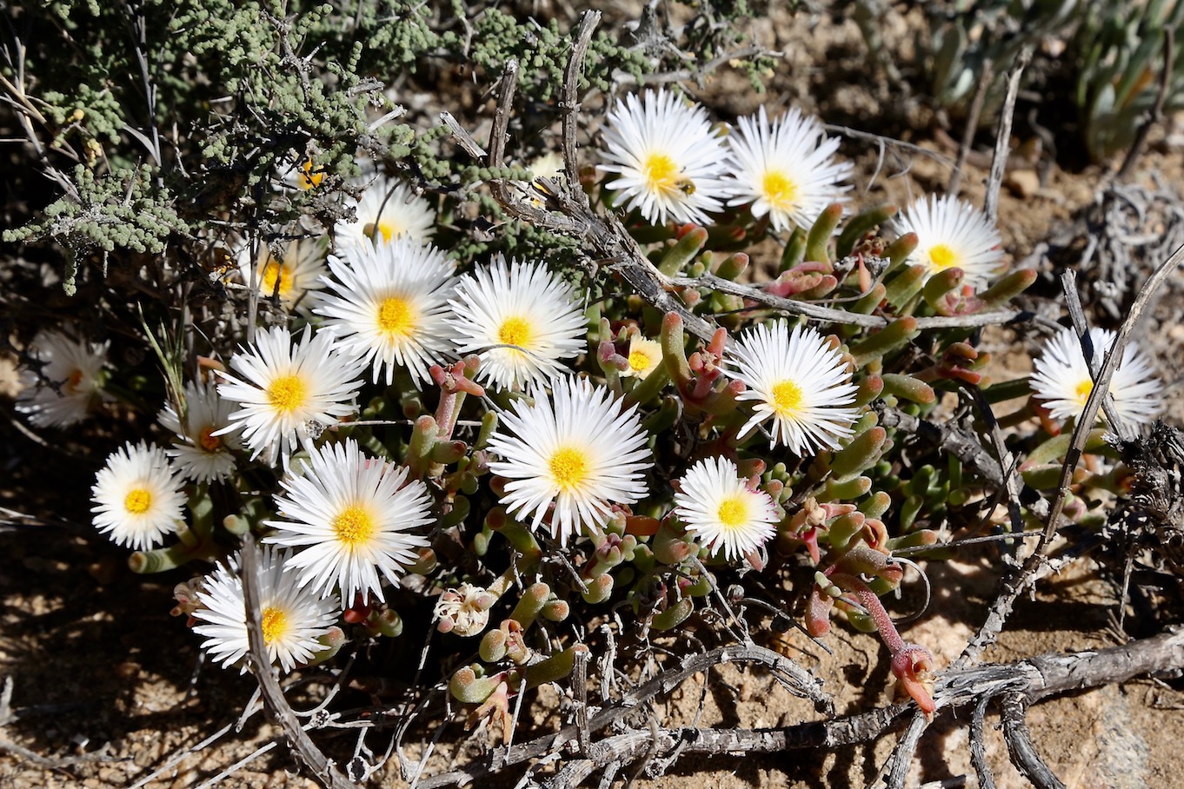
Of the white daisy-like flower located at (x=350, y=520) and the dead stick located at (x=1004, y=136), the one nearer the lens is the white daisy-like flower.
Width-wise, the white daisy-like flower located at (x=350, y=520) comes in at 3.9 centimeters.
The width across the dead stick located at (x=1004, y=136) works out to 0.4 centimeters.
